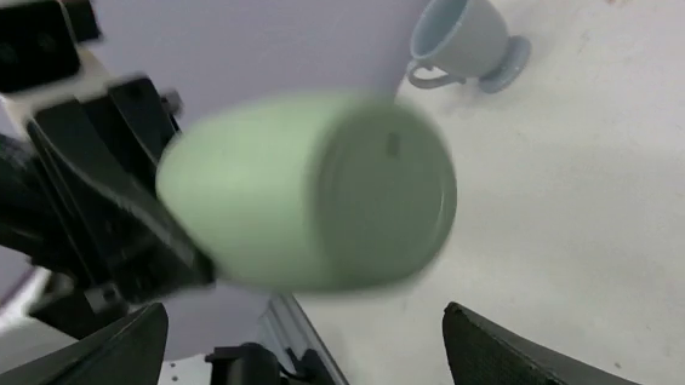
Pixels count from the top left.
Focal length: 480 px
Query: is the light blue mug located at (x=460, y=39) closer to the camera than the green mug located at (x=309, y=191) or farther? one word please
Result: farther
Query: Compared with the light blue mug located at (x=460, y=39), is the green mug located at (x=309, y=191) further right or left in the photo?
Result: left
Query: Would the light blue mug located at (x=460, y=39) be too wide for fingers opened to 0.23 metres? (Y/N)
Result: N
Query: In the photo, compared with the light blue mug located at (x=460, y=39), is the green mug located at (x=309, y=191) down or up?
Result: down
